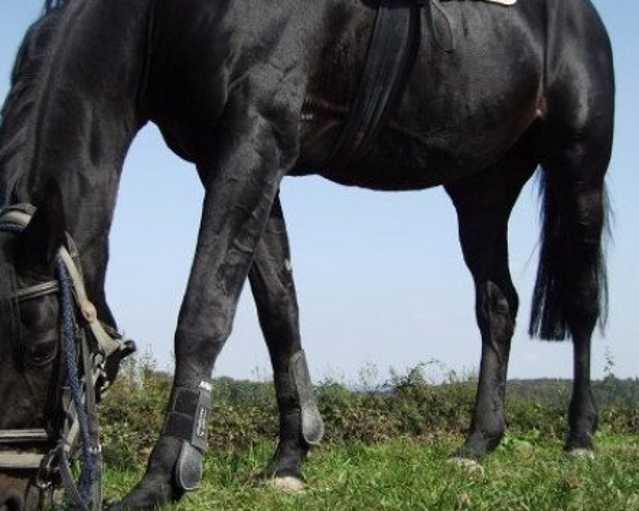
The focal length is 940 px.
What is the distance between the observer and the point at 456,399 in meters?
9.45

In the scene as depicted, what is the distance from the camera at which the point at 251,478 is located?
458 cm

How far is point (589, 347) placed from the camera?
20.0 ft

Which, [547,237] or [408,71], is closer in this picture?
[408,71]

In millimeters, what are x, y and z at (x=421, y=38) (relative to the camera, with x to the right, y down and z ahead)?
(508, -1079, 4697)

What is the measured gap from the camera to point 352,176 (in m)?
4.99

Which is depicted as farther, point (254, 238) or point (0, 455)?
point (254, 238)

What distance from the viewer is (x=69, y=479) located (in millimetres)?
3264

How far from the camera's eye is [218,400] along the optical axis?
933 cm

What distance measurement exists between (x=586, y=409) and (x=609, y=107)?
1.87 m

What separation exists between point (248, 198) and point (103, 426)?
15.7 ft

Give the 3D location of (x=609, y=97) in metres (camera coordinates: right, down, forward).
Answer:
(1.80, -0.98, 5.94)

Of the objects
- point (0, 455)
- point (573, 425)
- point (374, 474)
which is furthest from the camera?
point (573, 425)

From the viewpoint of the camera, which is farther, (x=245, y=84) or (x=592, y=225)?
(x=592, y=225)

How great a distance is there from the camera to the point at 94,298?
3695 millimetres

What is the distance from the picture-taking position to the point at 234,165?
147 inches

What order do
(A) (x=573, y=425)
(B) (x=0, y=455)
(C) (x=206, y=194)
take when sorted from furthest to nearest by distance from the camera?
(A) (x=573, y=425) → (C) (x=206, y=194) → (B) (x=0, y=455)

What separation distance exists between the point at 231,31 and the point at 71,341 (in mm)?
1450

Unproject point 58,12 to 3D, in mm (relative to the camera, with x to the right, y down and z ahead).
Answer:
(-1095, -1020, 3899)

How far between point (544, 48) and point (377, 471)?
107 inches

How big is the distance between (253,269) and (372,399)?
4916 millimetres

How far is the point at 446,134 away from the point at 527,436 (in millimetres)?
3308

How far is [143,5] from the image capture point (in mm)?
3985
